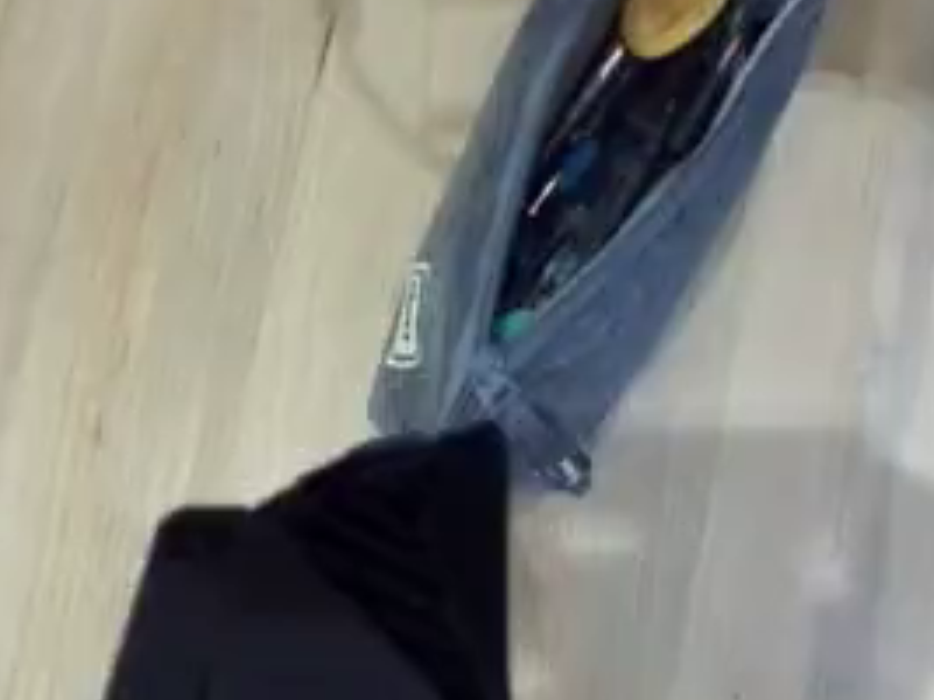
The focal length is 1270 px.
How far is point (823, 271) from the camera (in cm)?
48.3
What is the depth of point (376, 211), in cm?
50.2
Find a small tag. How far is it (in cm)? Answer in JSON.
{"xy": [400, 355], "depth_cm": 45.1}
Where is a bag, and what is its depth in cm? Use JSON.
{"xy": [540, 379], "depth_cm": 40.8}
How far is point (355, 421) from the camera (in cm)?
48.9
